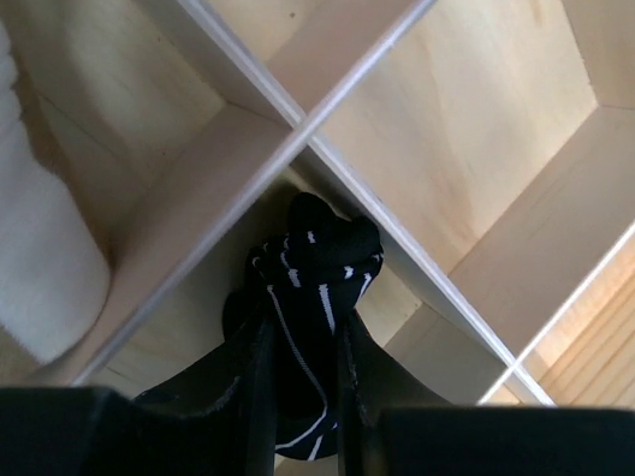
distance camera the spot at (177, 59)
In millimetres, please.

119 millimetres.

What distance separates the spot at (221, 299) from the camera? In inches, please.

5.8 inches.

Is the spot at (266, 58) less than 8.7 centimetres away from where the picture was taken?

No.

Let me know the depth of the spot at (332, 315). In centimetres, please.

12.2 centimetres.

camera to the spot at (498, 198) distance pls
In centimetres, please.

18.3 centimetres.

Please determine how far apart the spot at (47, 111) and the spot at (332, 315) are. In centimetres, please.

8.4 centimetres.

